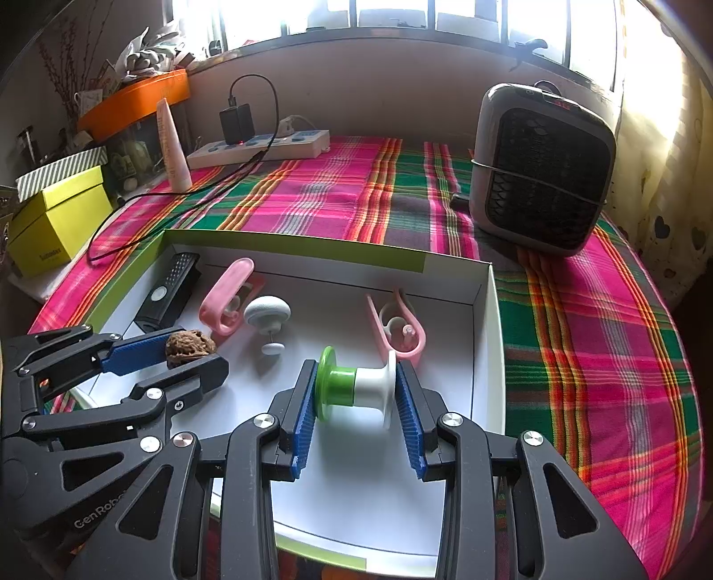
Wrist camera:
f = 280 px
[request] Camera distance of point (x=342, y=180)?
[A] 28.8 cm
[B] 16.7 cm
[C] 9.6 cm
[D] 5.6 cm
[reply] A
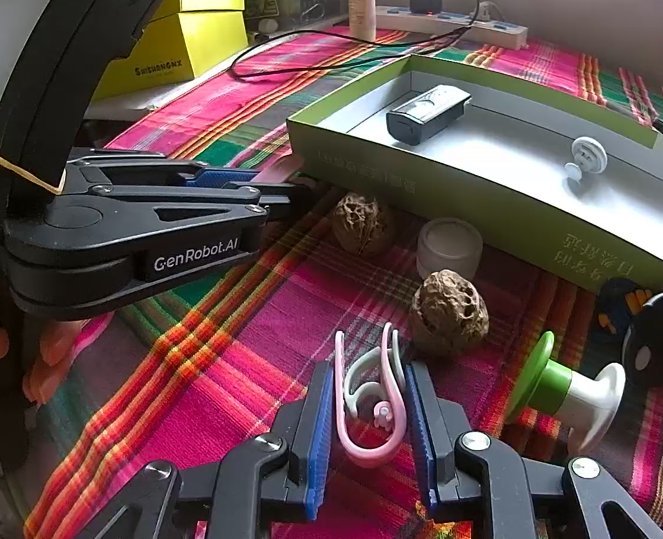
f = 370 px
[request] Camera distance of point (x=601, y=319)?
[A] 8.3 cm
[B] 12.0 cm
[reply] B
